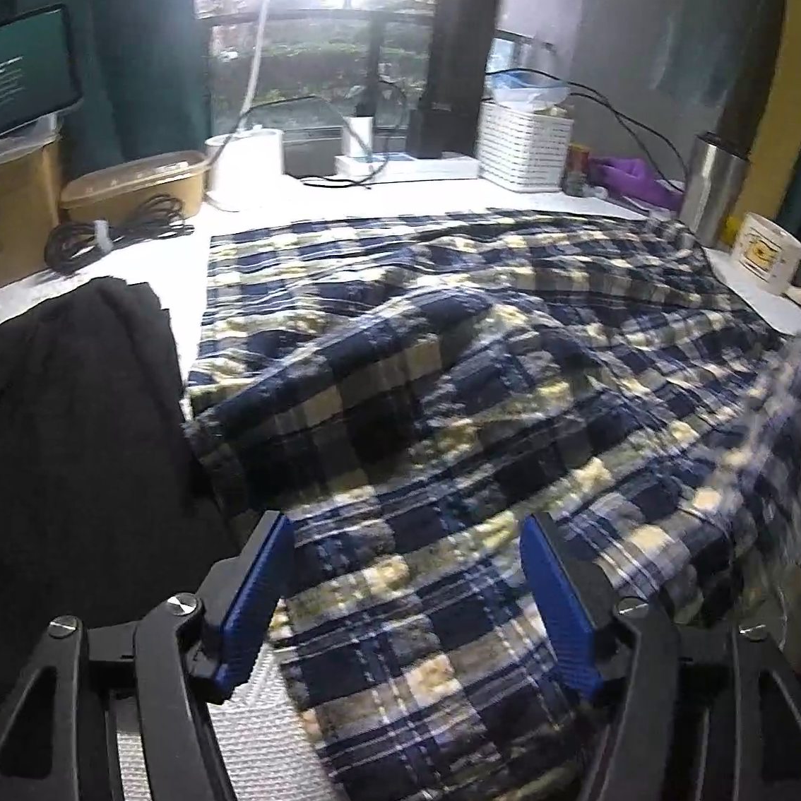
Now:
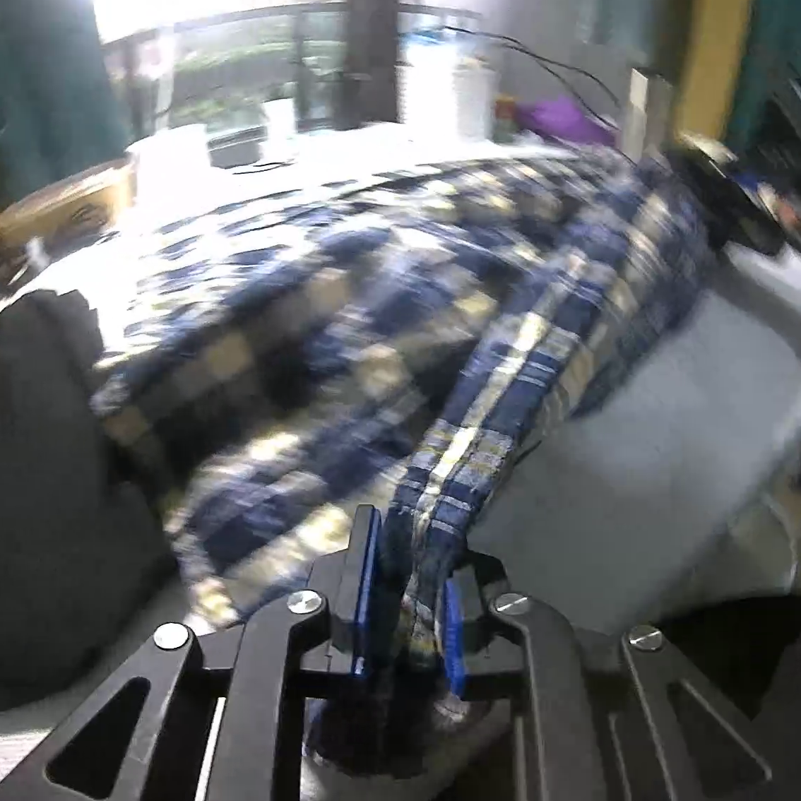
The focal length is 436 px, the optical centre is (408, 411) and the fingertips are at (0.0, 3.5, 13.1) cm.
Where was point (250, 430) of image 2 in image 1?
[330, 471]
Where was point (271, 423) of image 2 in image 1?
[350, 468]
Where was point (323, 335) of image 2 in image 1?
[411, 397]
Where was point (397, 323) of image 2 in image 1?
[480, 397]
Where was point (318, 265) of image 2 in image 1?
[413, 327]
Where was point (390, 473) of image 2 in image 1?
[456, 538]
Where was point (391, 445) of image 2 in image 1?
[458, 508]
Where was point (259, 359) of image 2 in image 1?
[348, 411]
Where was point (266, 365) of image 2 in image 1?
[354, 417]
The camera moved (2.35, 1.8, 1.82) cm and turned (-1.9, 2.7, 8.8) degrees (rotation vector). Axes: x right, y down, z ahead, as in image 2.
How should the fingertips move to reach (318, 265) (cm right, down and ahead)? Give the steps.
Match in image 1: (413, 327)
Lens distortion: small
Corrected for the turn = (413, 327) rotated by (1.9, -2.7, -8.8) degrees = (378, 314)
Disparity in x = 378 - 318 = 60 px
Pixels from centre = 378 - 408 = -30 px
Depth = (focal length * move right - pixels from centre * move ahead) / disparity = (436 * 2.35 - (-30) * 1.82) / 60 = (1024.6 - (-54.6)) / 60 = 1079.2 / 60 = 18.0 cm
Right of the camera ≈ -3.9 cm
Down from the camera ≈ -6.4 cm
From the fingertips = (right, down, depth) - fingertips = (-3.9, -6.4, 18.0) - (0.0, 3.5, 13.1) = (-3.9, -9.9, 4.9) cm
Would the fingertips close on that exact spot? no
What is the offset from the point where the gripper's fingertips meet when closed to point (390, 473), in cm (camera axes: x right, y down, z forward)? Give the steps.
Match in image 1: (456, 538)
Lens distortion: small
Corrected for the turn = (456, 538) rotated by (1.9, -2.7, -8.8) degrees = (453, 515)
Disparity in x = 453 - 390 = 63 px
Pixels from centre = 453 - 408 = 45 px
Depth = (focal length * move right - pixels from centre * move ahead) / disparity = (436 * 2.35 - 45 * 1.82) / 63 = (1024.6 - 81.9) / 63 = 942.7 / 63 = 15.0 cm
Right of the camera = (x - centre x) * depth / focal length = (390 - 408) * 15.0 / 436 = -0.6 cm
Down from the camera = (y - centre y) * depth / focal length = (473 - 411) * 15.0 / 436 = 2.1 cm
From the fingertips = (right, down, depth) - fingertips = (-0.6, 2.1, 15.0) - (0.0, 3.5, 13.1) = (-0.6, -1.4, 1.9) cm
Would the fingertips close on that exact spot? no
